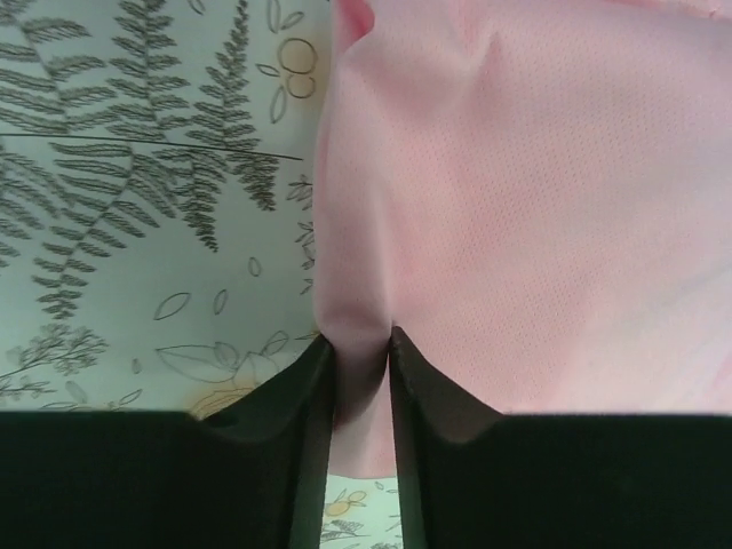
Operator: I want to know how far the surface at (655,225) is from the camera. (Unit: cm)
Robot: About 16.0 cm.
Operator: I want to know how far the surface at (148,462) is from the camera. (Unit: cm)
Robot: About 3.2 cm.
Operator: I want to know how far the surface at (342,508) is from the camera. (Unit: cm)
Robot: About 20.8 cm.
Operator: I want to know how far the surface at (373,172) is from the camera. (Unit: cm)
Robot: About 12.1 cm.
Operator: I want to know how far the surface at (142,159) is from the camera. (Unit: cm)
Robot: About 10.7 cm.
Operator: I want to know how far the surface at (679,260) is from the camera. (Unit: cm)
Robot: About 17.2 cm.
